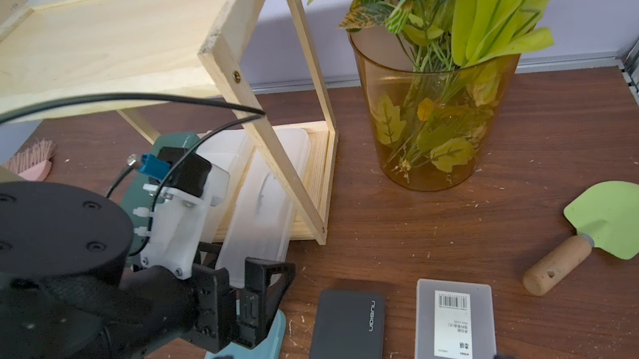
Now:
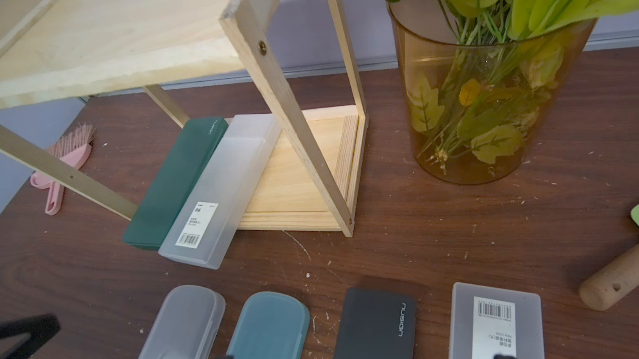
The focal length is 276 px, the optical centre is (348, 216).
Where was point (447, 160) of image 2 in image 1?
[410, 169]
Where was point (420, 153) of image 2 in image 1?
[386, 164]
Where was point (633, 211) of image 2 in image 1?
[565, 210]
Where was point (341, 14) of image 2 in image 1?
[307, 39]
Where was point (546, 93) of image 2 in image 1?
[490, 110]
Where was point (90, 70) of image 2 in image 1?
[68, 94]
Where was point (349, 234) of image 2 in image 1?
[322, 242]
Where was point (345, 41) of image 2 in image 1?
[312, 62]
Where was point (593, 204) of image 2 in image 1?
[533, 204]
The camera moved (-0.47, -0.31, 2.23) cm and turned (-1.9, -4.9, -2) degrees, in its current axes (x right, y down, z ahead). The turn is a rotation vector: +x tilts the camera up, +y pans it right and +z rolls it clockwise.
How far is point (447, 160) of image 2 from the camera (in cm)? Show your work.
Match in image 1: (410, 169)
Lens distortion: small
Corrected for the turn = (410, 169) rotated by (1.9, 4.9, 2) degrees = (438, 161)
Disparity in x = 438 − 447 = -9 px, too small to triangulate
Depth by eye ≈ 29.8 cm
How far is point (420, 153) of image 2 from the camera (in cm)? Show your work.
Match in image 1: (386, 164)
Lens distortion: small
Corrected for the turn = (386, 164) rotated by (1.9, 4.9, 2) degrees = (413, 155)
Disparity in x = 413 − 420 = -7 px, too small to triangulate
Depth by eye ≈ 32.5 cm
